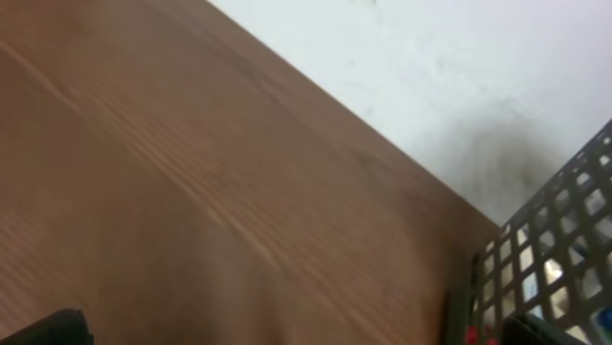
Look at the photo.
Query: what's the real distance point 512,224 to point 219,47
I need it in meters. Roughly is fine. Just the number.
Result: 0.42
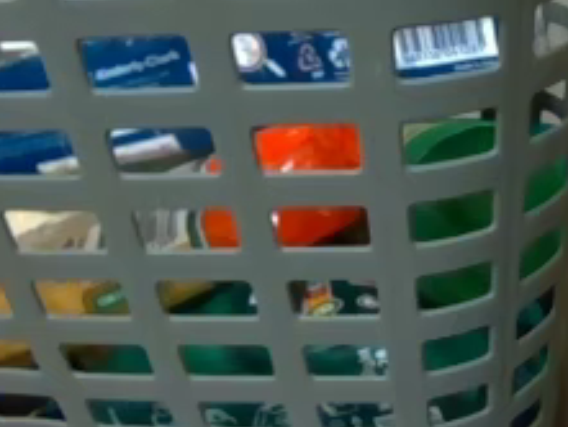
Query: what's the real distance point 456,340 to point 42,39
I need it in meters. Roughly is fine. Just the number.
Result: 0.14
